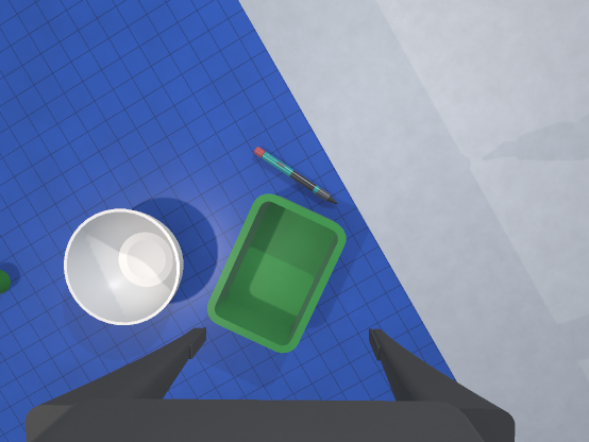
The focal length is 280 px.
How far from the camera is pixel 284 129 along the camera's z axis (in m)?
0.312

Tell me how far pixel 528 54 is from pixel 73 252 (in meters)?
1.309

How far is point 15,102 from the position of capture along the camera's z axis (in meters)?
0.333

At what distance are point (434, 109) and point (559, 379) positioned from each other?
40.87 inches

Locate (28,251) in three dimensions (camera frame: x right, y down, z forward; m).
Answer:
(-0.307, 0.035, 0.342)

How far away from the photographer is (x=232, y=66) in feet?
1.026

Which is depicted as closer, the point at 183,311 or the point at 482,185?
the point at 183,311

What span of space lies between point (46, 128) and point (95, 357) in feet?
0.887

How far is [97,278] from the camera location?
315mm

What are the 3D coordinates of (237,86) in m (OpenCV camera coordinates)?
(-0.062, -0.149, 0.314)

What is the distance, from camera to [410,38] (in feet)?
3.005

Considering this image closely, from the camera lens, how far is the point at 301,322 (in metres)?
0.275

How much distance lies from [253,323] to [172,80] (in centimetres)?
28.1

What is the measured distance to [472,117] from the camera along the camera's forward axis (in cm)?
91.5

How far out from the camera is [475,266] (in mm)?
942

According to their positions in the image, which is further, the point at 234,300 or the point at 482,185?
the point at 482,185
